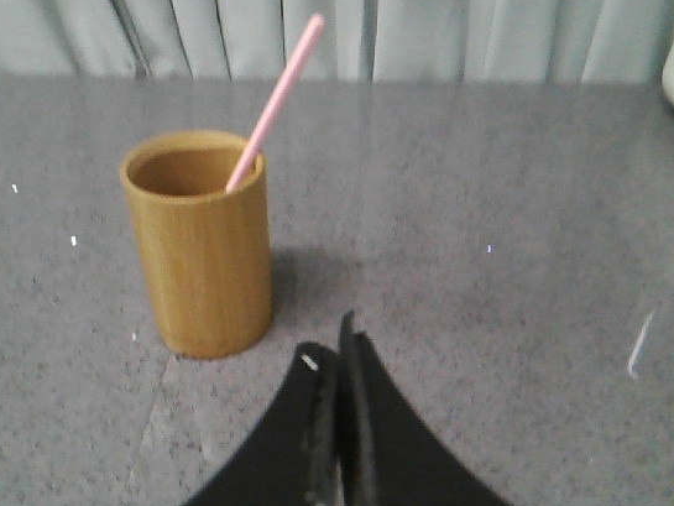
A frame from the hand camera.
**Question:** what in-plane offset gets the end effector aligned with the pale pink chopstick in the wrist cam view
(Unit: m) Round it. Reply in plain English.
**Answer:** 0.03 metres to the left and 0.01 metres up.

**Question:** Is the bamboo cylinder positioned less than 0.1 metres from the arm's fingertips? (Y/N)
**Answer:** N

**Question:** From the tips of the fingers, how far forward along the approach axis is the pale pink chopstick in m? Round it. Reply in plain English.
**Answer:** Approx. 0.25 metres.

